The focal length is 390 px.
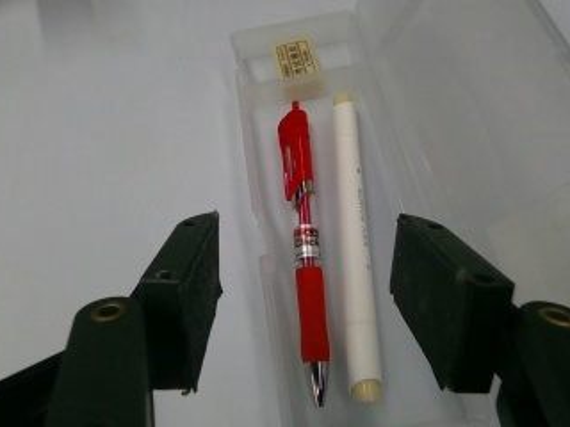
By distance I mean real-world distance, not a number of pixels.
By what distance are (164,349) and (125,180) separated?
0.516ft

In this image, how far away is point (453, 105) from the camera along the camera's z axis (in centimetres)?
21.0

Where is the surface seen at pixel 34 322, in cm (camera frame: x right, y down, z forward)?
(-11.9, 5.2, 17.8)

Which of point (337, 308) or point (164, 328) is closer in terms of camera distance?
point (164, 328)

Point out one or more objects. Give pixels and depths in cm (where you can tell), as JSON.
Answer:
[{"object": "red pen", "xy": [305, 241], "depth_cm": 17.1}, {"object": "clear plastic pencil case", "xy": [266, 134]}, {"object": "small eraser", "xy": [296, 59], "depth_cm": 21.7}, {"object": "white pen", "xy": [355, 241], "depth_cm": 17.1}]

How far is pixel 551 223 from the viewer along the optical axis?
118mm

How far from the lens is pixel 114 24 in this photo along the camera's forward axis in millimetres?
266

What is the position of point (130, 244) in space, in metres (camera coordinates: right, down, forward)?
(-0.078, 0.016, 0.191)

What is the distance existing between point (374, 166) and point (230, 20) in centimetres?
14.6

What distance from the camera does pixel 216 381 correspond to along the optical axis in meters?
0.161

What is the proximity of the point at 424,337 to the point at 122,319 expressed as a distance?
0.199 ft

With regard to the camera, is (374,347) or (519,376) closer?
(519,376)

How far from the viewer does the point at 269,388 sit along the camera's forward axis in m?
0.158

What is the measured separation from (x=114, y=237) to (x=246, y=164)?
7.8 cm

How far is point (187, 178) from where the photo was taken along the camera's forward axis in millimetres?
205

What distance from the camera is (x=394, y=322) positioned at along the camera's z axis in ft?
0.543

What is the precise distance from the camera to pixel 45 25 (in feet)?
0.891

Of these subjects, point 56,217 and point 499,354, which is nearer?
point 499,354
